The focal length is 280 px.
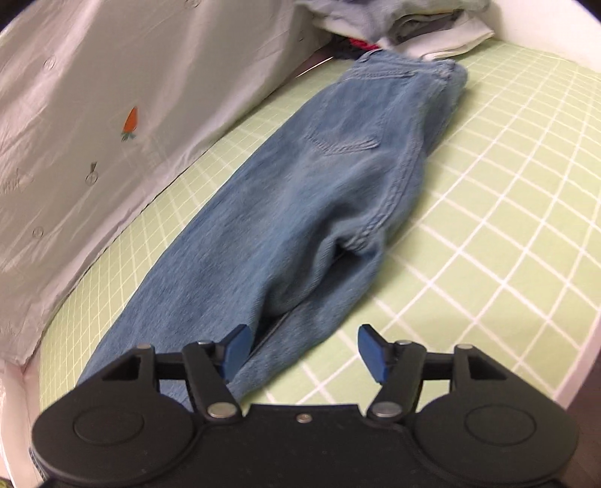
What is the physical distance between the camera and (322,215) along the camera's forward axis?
22.3 cm

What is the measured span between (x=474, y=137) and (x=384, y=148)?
0.377 feet

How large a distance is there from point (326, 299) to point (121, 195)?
53.6cm

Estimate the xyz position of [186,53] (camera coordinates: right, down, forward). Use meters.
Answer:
(-0.227, -0.394, 0.388)

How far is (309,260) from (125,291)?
0.34 meters

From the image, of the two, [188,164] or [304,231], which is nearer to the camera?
[304,231]

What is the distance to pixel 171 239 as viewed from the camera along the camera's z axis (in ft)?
1.29

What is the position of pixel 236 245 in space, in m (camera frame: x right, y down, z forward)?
(-0.073, -0.016, 0.288)

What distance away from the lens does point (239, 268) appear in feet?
0.89

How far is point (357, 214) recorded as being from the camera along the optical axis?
0.23 m

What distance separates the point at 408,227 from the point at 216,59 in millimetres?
494

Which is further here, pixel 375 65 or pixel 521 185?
pixel 375 65

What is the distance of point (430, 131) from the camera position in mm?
261

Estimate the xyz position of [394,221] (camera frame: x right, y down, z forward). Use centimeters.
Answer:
(7.3, -3.3, 22.2)

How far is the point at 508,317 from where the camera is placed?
0.525 feet

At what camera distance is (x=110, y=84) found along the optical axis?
1.119 ft

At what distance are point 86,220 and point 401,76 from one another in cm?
65.3

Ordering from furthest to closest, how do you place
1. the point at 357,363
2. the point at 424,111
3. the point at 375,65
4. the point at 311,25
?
the point at 311,25, the point at 375,65, the point at 424,111, the point at 357,363

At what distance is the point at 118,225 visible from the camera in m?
0.52

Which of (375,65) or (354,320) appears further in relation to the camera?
(375,65)

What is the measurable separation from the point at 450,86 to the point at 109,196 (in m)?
0.65

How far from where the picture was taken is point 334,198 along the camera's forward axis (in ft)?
0.76

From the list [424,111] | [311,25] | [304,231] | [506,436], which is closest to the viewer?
[506,436]
